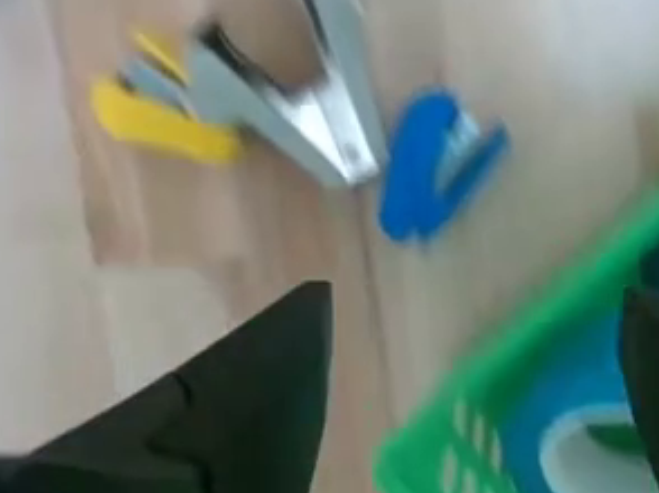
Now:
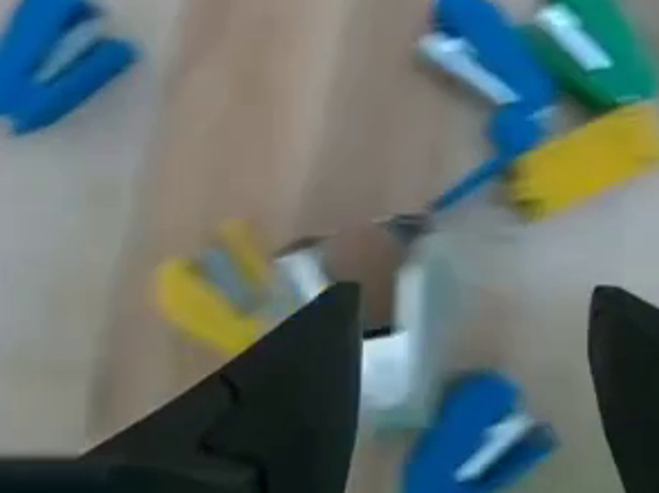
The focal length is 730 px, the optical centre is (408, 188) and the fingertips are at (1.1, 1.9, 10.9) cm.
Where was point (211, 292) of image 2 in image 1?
[150, 102]
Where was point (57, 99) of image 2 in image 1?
out of view
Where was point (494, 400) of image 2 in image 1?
[437, 112]
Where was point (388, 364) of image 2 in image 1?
[333, 116]
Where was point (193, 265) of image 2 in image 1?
[125, 83]
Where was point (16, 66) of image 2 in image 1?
out of view
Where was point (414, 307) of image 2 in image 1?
[334, 50]
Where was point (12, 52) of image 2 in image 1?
out of view
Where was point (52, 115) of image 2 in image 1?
out of view
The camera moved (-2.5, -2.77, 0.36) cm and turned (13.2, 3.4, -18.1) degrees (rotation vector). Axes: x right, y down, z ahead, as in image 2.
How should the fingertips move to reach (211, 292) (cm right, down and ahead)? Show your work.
In image 1: (150, 102)
Lens distortion: small
Corrected for the turn = (150, 102) rotated by (-13.2, -3.4, 18.1) degrees = (118, 184)
Disparity in y = 184 - 292 = -108 px
Pixels from centre = 184 - 188 = -4 px
Depth = (focal length * move down - pixels from centre * move ahead) / disparity = (730 * (-2.77) - (-4) * 0.36) / (-108) = (-2022.1 - (-1.44)) / (-108) = -2020.66 / (-108) = 18.7 cm
Right of the camera = (x - centre x) * depth / focal length = (211 - 408) * 18.7 / 730 = -5.0 cm
Down from the camera = (y - centre y) * depth / focal length = (292 - 188) * 18.7 / 730 = 2.7 cm
Offset = (right, down, depth) - fingertips = (-5.0, 2.7, 18.7) - (1.1, 1.9, 10.9) = (-6.1, 0.8, 7.8) cm
Is that point where the fingertips would close? no
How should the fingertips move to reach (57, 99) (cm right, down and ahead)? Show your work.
In image 1: out of view, so can't triangulate
Depth by eye: about 18.7 cm
Right of the camera = (x - centre x) * depth / focal length = (57 - 408) * 18.7 / 730 = -9.0 cm
Down from the camera = (y - centre y) * depth / focal length = (99 - 188) * 18.7 / 730 = -2.3 cm
Offset = (right, down, depth) - fingertips = (-9.0, -2.3, 18.7) - (1.1, 1.9, 10.9) = (-10.1, -4.2, 7.8) cm
Is that point where the fingertips would close? no
